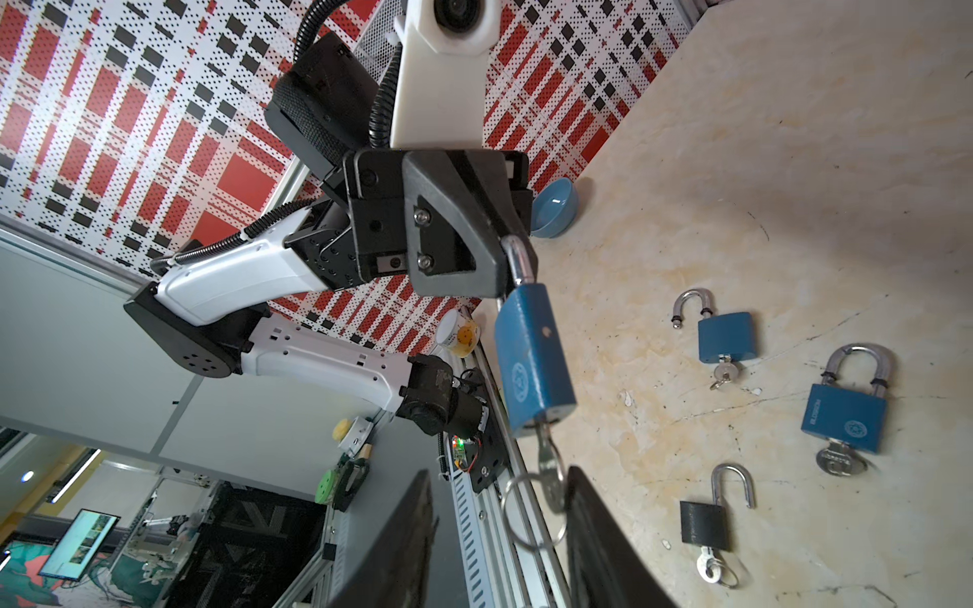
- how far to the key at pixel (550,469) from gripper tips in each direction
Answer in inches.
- 0.6 in right, 0.3 in up, 0.0 in back
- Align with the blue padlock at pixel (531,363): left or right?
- right
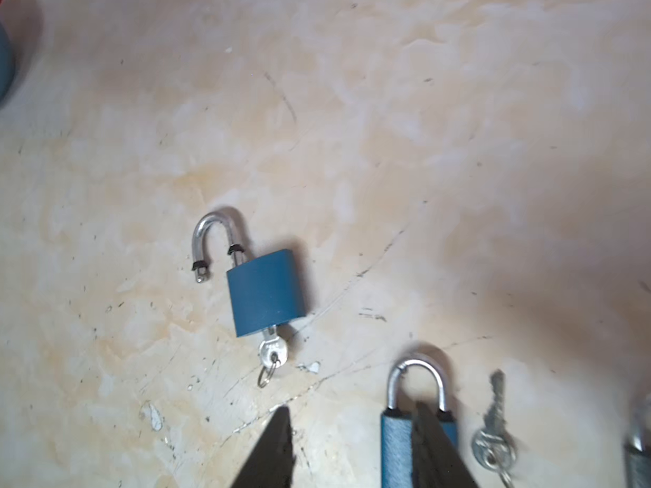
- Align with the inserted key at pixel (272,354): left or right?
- left
